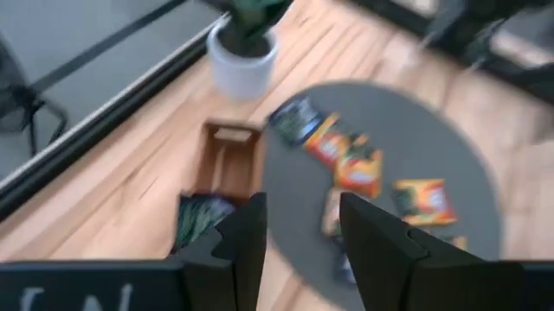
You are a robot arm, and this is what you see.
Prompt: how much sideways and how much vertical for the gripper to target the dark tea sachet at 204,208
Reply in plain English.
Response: Relative to where the gripper currently aims, the dark tea sachet at 204,208 lies 88 mm to the left and 94 mm down.

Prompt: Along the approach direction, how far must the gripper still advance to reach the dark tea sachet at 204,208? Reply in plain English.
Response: Counting only the direction the gripper points, the dark tea sachet at 204,208 is ahead of the jaw tips by 160 mm.

